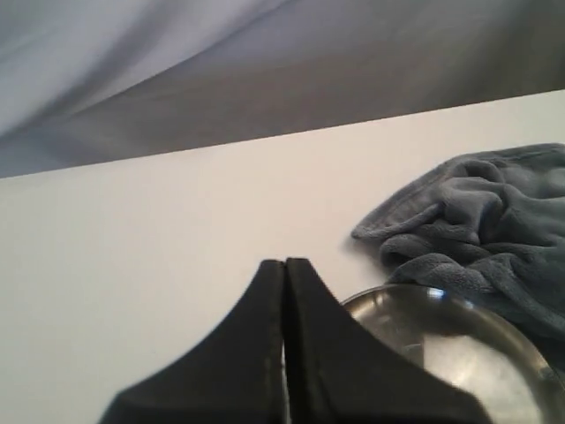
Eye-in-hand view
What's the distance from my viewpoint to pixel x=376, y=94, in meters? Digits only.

1.203

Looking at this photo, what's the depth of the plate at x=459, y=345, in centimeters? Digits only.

45.9

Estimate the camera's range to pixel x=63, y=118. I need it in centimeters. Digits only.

108.0

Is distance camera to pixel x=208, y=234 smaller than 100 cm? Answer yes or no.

Yes.

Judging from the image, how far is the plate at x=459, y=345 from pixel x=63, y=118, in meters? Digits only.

1.013

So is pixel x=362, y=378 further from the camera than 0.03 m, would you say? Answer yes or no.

Yes.

